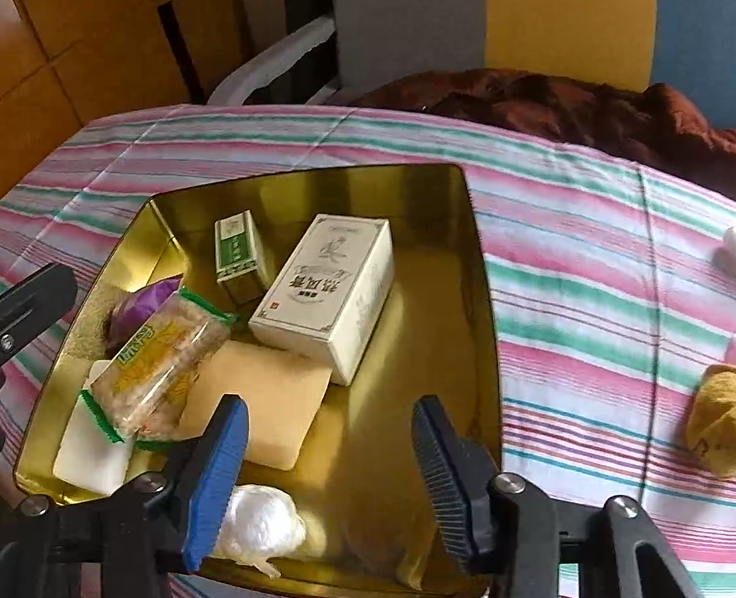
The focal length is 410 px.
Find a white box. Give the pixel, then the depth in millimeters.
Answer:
(332, 290), 227 millimeters

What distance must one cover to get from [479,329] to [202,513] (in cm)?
19.8

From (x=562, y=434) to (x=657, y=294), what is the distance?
14.8 centimetres

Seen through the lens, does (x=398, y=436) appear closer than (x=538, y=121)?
Yes

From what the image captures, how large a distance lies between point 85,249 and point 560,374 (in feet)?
1.554

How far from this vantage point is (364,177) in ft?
1.005

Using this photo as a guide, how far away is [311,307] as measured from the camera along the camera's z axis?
22.0 centimetres

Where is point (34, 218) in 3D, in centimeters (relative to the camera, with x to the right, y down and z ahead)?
(-49.6, -12.2, 45.3)

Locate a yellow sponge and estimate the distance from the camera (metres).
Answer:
(266, 402), 0.201 metres

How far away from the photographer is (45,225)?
1.416 feet

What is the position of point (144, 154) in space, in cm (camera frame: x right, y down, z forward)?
(-31.6, -20.8, 49.4)

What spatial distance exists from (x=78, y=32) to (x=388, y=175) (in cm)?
96.0

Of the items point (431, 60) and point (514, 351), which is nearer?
point (514, 351)

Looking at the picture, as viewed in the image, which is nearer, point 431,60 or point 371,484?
point 371,484

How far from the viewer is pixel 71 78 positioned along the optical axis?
0.681 m

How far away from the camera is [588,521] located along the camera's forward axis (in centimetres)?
7.0

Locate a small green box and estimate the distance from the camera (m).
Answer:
(239,250), 0.292 m

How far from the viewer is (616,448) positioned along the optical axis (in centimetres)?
19.9

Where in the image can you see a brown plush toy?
[731,429]

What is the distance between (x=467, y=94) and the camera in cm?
56.7

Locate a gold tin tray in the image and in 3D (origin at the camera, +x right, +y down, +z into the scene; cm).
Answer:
[485, 296], at (6.4, -0.1, 21.8)

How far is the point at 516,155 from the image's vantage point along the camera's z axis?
37.7 centimetres

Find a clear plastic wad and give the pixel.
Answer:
(262, 525)
